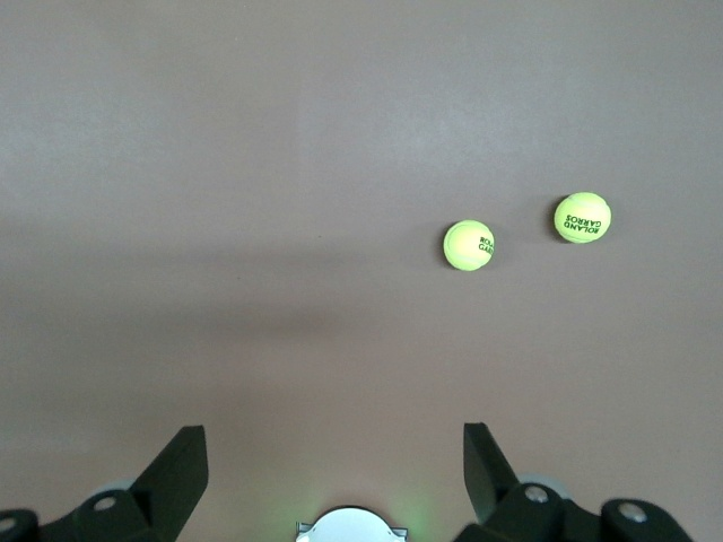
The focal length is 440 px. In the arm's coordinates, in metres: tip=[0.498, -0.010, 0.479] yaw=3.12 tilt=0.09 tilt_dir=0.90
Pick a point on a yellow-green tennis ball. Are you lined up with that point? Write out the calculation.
Yellow-green tennis ball: pixel (468, 239)
Spot straight below the gripper: (371, 251)
Error right in the image ~ 0.129 m
Error up in the image ~ 0.023 m
Image right, in the arm's axes = (cos(yaw), sin(yaw)) = (cos(3.12), sin(3.12)) = (-1.000, 0.022)
Image up, in the arm's axes = (-sin(yaw), cos(yaw)) = (-0.022, -1.000)
Move = error right * image right + error up * image up = 0.129 * (-1.000, 0.022) + 0.023 * (-0.022, -1.000) = (-0.130, -0.020) m
Goal = tip + move = (0.498, -0.010) + (-0.130, -0.020) = (0.368, -0.030) m
Length of the move = sqrt((-0.130)**2 + (-0.020)**2) = 0.132 m
Lined up (within 0.02 m)? 0.132 >= 0.02, so no
